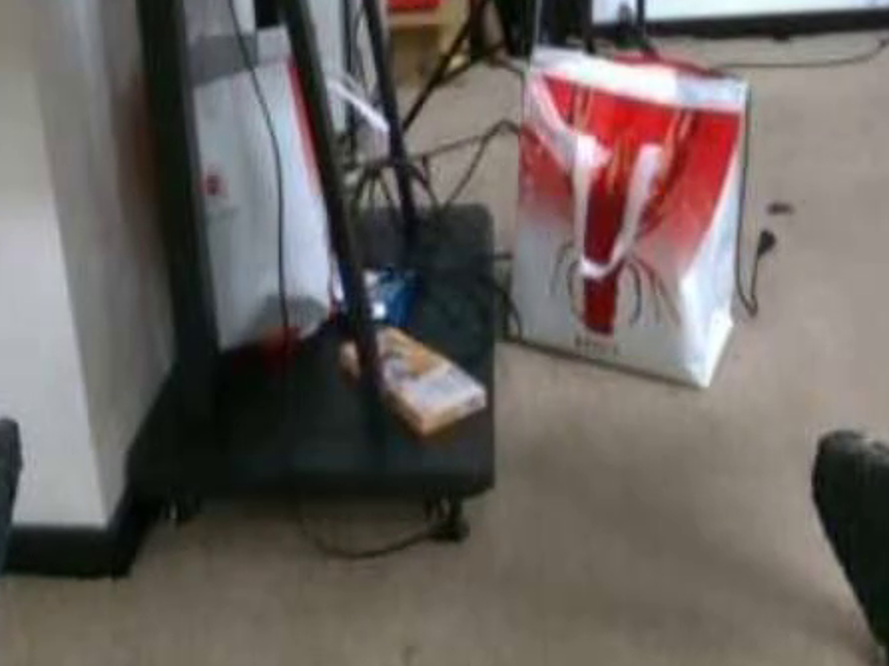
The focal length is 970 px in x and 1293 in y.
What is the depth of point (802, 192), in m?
1.789
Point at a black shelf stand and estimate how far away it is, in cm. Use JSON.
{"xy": [244, 423], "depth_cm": 113.9}
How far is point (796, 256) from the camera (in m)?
1.577
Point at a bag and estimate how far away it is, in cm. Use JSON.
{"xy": [628, 140], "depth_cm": 122.3}
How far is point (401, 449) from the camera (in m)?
1.081
